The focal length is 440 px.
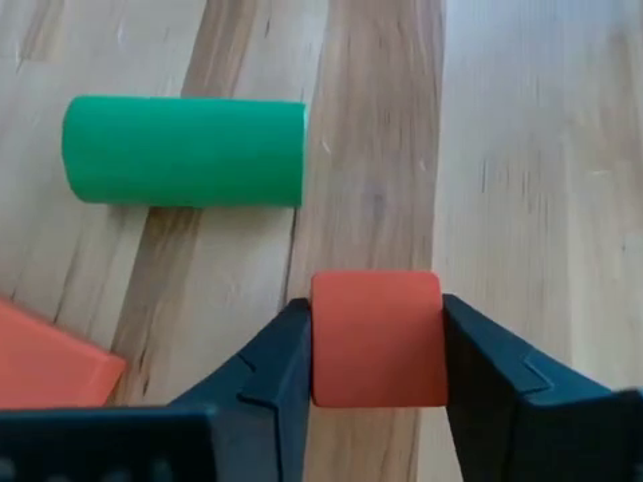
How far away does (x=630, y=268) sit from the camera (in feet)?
0.448

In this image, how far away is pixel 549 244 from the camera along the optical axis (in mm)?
137

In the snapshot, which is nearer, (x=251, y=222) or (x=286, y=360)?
(x=286, y=360)

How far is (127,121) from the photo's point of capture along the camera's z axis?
0.114 meters

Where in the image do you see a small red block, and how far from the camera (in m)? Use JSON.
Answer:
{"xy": [378, 351], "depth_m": 0.093}

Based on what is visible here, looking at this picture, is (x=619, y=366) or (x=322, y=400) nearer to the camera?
(x=322, y=400)

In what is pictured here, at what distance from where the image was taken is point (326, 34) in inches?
6.20

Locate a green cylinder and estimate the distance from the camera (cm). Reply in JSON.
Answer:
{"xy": [184, 150], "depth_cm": 11.4}

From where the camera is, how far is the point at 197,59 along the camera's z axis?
0.497ft

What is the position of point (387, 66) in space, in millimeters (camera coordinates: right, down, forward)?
(24, -63, 155)

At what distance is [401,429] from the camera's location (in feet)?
0.391

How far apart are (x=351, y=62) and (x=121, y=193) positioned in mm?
90

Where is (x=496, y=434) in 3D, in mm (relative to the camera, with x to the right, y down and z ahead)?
(27, 30, 67)

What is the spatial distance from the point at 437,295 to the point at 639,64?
13.9 cm

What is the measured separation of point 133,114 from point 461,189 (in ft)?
0.330

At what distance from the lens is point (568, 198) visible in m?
0.143

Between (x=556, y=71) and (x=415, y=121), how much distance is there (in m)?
0.059

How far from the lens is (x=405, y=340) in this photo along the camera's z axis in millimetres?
94

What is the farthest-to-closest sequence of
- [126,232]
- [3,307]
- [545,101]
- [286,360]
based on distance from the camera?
[545,101] → [126,232] → [3,307] → [286,360]
